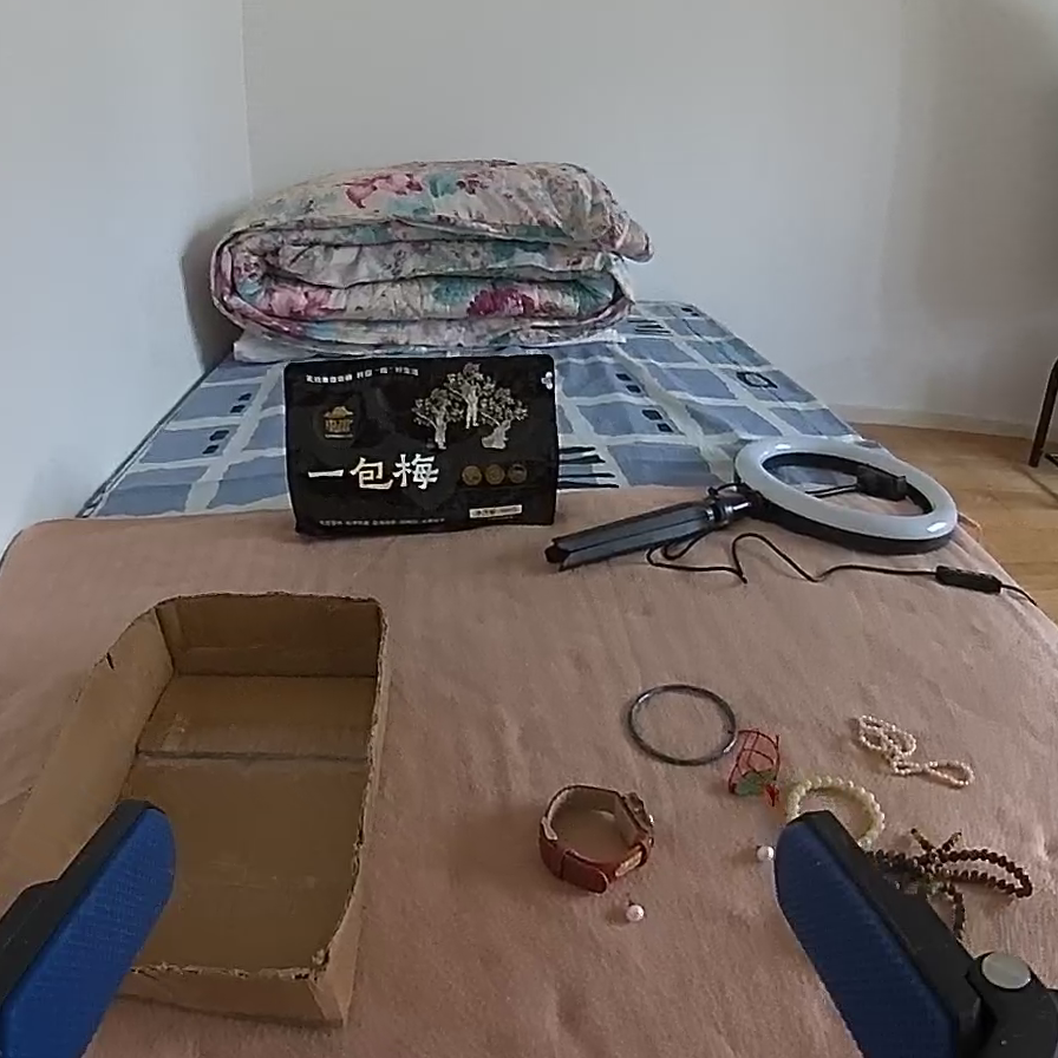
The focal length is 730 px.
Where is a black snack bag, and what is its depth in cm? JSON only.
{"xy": [422, 445], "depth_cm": 61.7}
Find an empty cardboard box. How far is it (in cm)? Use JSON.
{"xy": [219, 794], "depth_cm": 39.4}
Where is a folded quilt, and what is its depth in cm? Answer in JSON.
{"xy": [425, 256], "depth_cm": 112.0}
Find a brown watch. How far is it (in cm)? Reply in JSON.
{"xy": [596, 837], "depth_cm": 37.4}
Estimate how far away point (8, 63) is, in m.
0.475
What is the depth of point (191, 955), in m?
0.305
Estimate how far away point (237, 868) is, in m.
0.352
